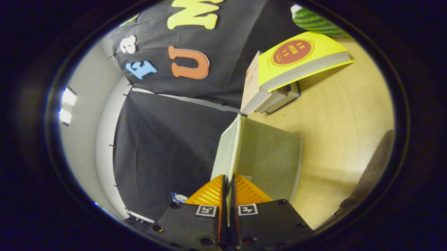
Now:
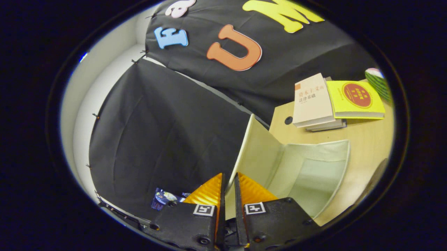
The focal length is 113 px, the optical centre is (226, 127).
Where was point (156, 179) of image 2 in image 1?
[172, 186]
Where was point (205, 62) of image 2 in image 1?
[176, 80]
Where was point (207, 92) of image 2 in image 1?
[190, 104]
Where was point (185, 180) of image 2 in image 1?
[196, 182]
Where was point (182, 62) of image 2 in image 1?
[161, 86]
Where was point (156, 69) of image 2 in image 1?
[144, 96]
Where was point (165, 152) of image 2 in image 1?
[174, 161]
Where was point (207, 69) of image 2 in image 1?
[181, 85]
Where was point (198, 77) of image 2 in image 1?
[179, 94]
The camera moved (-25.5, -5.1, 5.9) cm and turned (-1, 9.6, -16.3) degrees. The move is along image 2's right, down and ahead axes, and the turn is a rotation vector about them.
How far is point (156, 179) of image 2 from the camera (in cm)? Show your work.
Same point in image 1: (172, 186)
Lens distortion: too large to triangulate
Depth by eye ≈ 74.6 cm
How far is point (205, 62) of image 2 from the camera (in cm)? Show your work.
Same point in image 1: (176, 80)
Lens distortion: too large to triangulate
Depth by eye ≈ 66.7 cm
